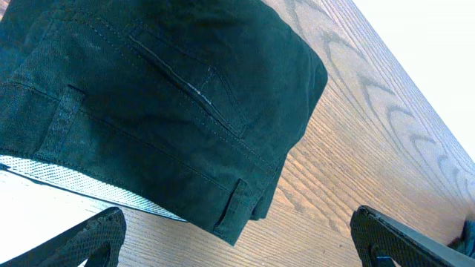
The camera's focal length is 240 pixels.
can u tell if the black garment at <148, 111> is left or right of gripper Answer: left
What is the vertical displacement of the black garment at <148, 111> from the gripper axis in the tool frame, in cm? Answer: up 0.5 centimeters
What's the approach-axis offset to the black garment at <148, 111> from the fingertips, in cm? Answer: roughly 10.7 centimeters
